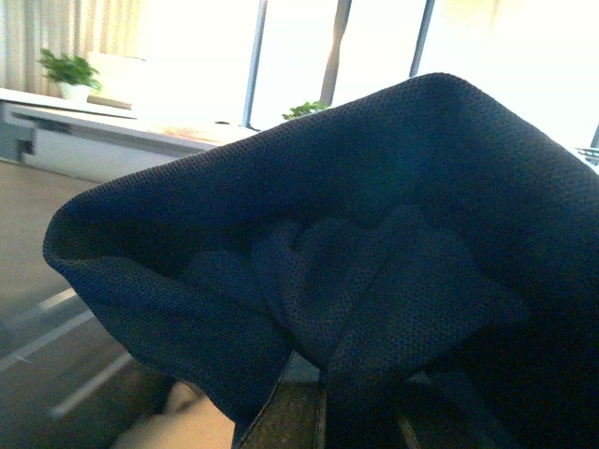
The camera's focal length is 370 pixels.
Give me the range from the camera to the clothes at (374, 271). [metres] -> It's roughly 0.072 metres from the lens.
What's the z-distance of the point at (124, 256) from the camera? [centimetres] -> It's roughly 8.8 centimetres from the lens.
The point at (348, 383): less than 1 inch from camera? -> No
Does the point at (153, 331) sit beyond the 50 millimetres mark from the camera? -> Yes
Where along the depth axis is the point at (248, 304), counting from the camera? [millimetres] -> I'd say 87 millimetres.
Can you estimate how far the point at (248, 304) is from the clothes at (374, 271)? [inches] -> My estimate is 1.3 inches.
